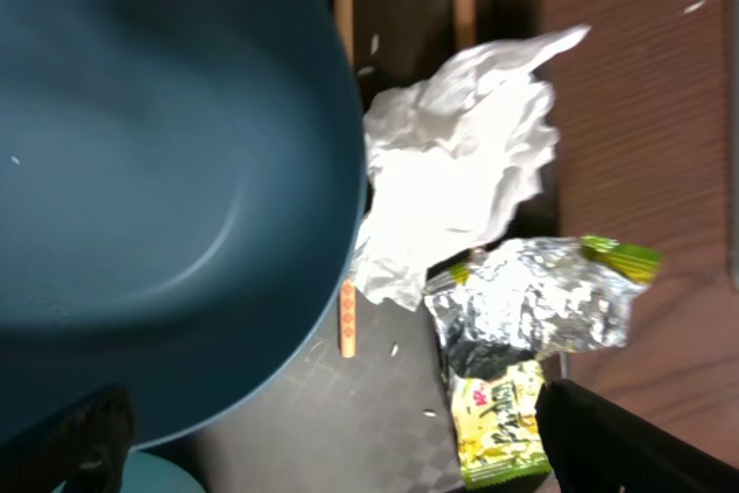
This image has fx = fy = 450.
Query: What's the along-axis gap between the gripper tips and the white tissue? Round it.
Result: approx. 11 cm
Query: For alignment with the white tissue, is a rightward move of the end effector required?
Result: yes
